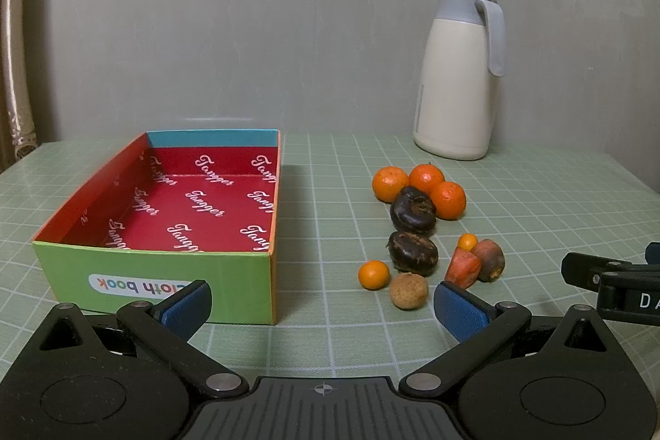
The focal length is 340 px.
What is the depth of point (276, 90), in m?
0.563
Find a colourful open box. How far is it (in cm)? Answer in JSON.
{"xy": [159, 288], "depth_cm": 17.9}
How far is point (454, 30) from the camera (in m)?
0.414
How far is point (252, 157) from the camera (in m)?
0.386
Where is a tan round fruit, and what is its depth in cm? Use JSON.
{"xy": [408, 290], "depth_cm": 21.0}
